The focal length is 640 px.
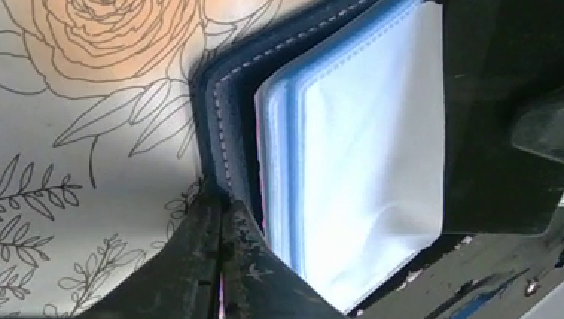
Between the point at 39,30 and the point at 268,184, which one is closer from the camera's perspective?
the point at 39,30

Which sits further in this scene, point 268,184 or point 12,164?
point 268,184

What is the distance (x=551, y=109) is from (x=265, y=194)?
0.078 metres

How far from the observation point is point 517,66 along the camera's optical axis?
0.168 meters

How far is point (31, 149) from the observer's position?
4.30 inches

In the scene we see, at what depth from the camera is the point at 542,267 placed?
0.382 metres

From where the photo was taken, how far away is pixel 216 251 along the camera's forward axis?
0.367 feet

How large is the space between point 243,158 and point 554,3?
8.5 centimetres

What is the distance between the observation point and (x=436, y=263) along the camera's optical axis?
0.883 ft

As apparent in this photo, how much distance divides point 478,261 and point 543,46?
0.158m

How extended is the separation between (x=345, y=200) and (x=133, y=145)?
0.064 metres

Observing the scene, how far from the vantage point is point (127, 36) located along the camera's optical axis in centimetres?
11.1

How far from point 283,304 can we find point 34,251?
0.198ft

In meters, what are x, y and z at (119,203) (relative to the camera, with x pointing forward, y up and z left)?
(0.131, -0.009, 0.034)

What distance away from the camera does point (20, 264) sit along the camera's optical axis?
12.1cm

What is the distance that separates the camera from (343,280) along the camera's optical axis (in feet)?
0.614

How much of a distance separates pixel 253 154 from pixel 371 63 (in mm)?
34

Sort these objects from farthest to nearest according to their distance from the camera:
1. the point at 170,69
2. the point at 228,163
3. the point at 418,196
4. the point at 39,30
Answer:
the point at 418,196 > the point at 228,163 > the point at 170,69 > the point at 39,30

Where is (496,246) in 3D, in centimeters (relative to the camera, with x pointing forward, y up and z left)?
(30.8, -4.0, -9.8)

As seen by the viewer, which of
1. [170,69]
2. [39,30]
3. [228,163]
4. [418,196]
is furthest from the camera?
[418,196]

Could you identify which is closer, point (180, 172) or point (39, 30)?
point (39, 30)

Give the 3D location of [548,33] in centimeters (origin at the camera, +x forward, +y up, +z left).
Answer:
(16.3, 3.1, -6.6)

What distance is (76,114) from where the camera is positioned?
0.112 meters
